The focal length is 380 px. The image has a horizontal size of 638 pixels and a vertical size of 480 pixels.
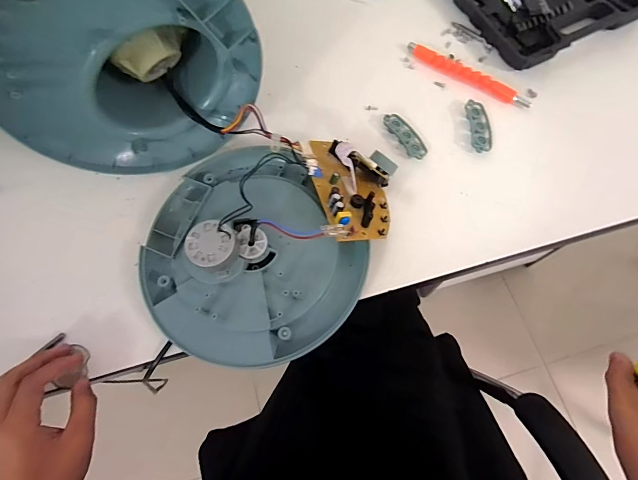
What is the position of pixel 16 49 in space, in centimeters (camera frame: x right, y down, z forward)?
(-25.5, -16.1, 32.4)

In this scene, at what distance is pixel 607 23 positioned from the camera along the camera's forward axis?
462 mm

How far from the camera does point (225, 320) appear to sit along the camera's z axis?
0.372 metres

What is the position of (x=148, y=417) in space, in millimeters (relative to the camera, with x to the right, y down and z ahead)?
(-443, 463, 991)

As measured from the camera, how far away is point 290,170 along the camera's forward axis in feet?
1.442

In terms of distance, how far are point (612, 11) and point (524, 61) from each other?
0.134m

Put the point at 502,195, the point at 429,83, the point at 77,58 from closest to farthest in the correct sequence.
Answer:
the point at 77,58 < the point at 502,195 < the point at 429,83

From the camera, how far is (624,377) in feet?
0.998

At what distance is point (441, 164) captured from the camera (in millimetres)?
443

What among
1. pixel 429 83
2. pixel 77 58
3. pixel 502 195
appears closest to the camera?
pixel 77 58

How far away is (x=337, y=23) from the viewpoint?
518mm

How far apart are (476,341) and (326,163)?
0.869 m

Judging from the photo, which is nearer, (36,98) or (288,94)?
(36,98)

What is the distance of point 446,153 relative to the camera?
0.446m

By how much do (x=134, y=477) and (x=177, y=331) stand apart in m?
0.816

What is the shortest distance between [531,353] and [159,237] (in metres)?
1.006

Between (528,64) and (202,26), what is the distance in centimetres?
37.6

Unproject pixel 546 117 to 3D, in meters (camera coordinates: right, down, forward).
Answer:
(0.283, -0.153, 0.465)

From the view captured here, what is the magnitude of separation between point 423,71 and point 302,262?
0.300m

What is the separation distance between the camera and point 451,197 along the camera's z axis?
429 millimetres

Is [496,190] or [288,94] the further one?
[288,94]

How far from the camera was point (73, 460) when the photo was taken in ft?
1.152

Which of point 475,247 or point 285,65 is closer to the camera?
point 475,247
